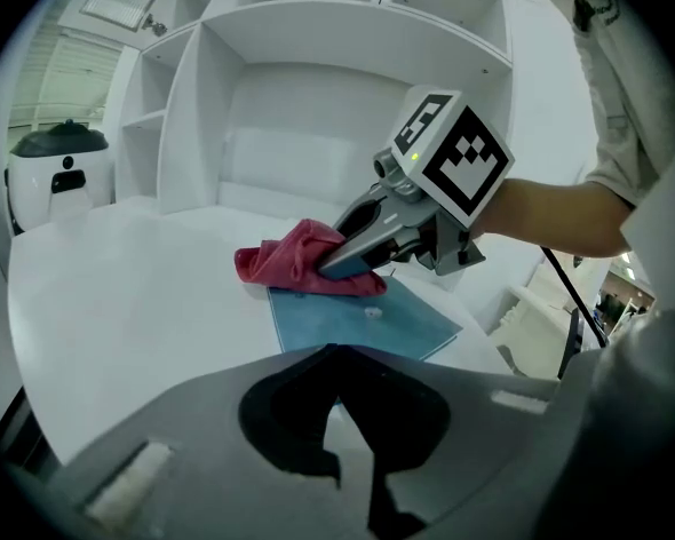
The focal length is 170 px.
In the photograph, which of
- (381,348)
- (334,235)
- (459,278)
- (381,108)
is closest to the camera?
(381,348)

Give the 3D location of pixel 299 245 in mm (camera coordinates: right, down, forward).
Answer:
(-34, -22, 150)

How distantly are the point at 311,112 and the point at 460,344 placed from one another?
63.6 centimetres

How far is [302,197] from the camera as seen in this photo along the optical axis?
0.484 meters

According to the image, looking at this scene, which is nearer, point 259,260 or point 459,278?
point 259,260

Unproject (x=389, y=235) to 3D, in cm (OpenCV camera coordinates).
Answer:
(4.0, -2.7, 12.8)

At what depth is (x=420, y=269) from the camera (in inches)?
14.53

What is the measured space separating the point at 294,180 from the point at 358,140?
22.6cm

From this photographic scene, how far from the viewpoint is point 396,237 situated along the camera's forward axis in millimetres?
130

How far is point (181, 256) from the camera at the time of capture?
0.185 metres

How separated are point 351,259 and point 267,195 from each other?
457 mm

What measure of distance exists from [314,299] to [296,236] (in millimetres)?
70

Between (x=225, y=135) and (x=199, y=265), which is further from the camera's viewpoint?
(x=225, y=135)

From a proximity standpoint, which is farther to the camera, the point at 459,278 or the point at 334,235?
the point at 459,278

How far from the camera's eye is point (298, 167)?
467mm

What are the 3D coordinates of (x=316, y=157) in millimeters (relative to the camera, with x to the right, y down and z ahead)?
(-62, -335, 453)

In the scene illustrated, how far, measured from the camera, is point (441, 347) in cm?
16.3

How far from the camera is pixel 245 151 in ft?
1.464

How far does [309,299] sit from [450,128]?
18.1cm

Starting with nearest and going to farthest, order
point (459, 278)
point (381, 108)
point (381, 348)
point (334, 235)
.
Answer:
point (381, 348)
point (334, 235)
point (459, 278)
point (381, 108)

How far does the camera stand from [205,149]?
0.353 m

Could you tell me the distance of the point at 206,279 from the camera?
16.5 cm

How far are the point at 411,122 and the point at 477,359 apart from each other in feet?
0.820
